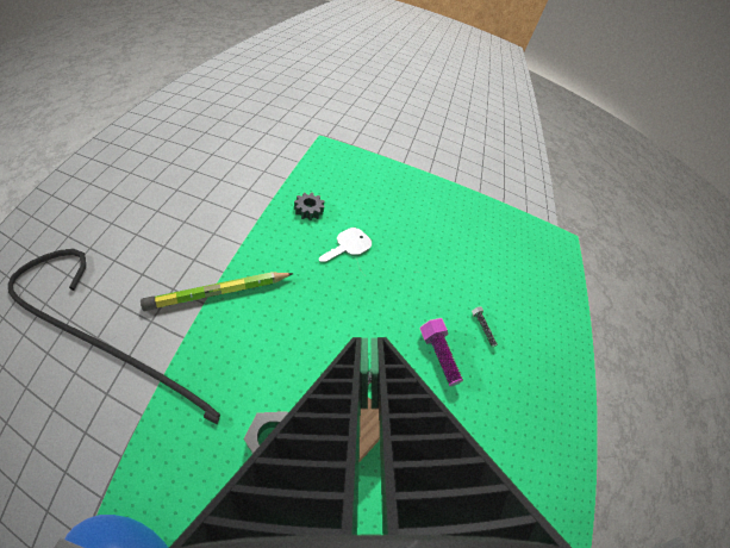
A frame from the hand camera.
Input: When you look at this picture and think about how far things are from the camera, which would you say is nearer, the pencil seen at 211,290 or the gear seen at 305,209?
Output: the pencil
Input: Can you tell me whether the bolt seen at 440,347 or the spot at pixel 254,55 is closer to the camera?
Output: the bolt seen at 440,347
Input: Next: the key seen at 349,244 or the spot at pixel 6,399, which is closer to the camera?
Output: the spot at pixel 6,399
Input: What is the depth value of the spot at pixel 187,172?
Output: 0.348 m
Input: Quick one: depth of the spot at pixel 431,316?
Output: 0.308 m
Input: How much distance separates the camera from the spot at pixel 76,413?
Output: 0.195 m
